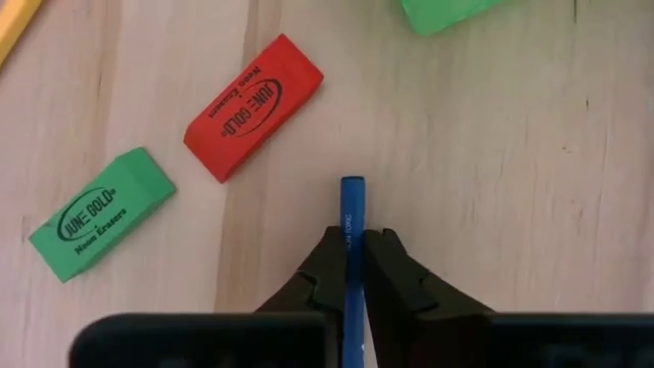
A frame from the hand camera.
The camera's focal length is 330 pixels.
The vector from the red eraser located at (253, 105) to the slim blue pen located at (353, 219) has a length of 4 cm.
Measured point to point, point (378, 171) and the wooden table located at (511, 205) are 4 cm apart.
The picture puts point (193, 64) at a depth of 9 cm.
